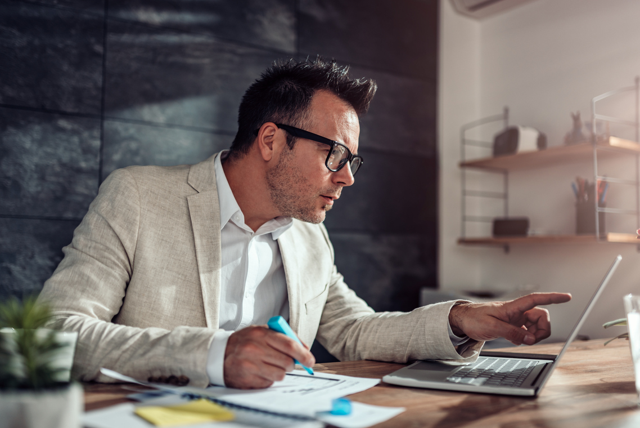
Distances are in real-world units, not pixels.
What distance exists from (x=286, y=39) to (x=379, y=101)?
2.19ft

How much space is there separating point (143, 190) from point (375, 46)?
91.9 inches

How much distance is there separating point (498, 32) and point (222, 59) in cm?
189

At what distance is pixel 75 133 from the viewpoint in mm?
2438

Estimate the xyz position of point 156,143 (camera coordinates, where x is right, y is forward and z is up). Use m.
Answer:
(-0.78, 2.64, 0.34)

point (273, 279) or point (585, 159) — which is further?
point (585, 159)

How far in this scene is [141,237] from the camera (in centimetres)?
128

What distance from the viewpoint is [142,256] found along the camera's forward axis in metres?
1.26

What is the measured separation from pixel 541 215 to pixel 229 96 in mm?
1909

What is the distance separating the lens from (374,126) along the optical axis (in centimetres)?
327

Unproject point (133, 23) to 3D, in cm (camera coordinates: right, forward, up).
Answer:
(-87, 258, 89)

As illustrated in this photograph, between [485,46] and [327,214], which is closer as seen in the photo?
[327,214]

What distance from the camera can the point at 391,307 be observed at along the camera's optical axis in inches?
130

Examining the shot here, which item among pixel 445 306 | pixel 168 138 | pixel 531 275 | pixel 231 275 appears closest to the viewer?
pixel 445 306

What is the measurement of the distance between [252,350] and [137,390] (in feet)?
0.62

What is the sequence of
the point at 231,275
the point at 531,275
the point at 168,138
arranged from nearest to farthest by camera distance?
1. the point at 231,275
2. the point at 168,138
3. the point at 531,275

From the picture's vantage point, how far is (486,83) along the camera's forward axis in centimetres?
368

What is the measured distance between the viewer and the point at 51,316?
579 millimetres

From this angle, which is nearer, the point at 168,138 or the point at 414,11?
the point at 168,138

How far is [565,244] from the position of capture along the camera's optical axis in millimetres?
3116

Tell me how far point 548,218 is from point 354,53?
1.48 metres

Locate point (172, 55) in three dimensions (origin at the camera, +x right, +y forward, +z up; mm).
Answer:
(-714, 2682, 768)

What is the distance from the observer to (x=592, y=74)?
3029 mm
